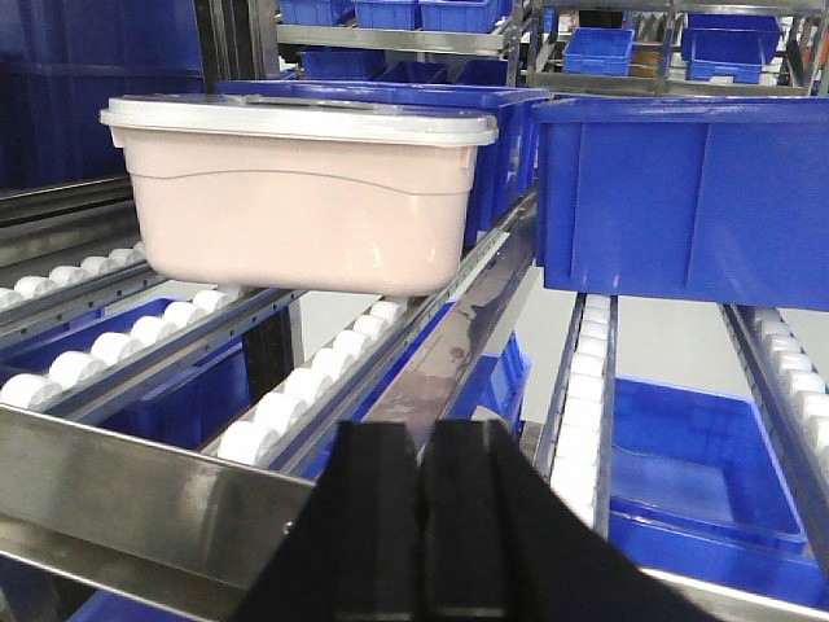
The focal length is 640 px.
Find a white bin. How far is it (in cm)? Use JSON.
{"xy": [294, 196], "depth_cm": 51.0}
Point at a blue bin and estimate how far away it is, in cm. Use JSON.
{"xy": [685, 196], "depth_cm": 55.1}
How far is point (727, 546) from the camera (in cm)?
71.9
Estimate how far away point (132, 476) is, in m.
0.300
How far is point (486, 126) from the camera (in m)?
0.501
